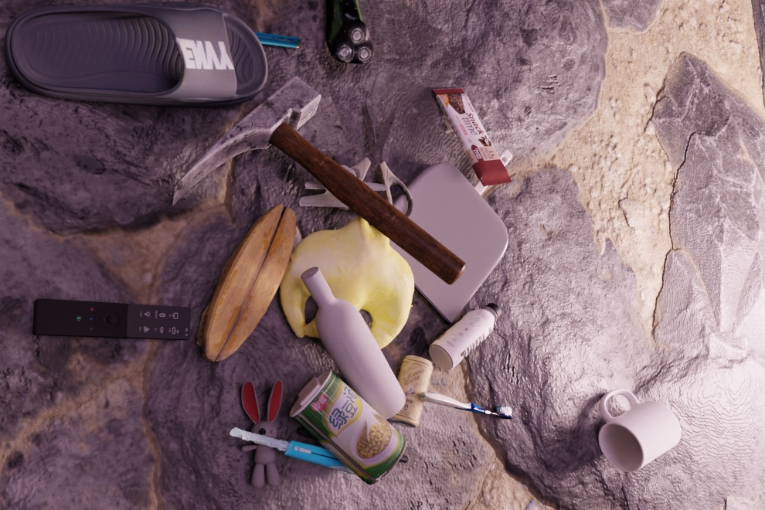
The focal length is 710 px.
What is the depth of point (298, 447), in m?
0.755
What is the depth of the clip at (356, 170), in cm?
84.4
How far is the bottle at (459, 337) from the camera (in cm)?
91.4
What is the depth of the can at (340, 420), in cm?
77.9
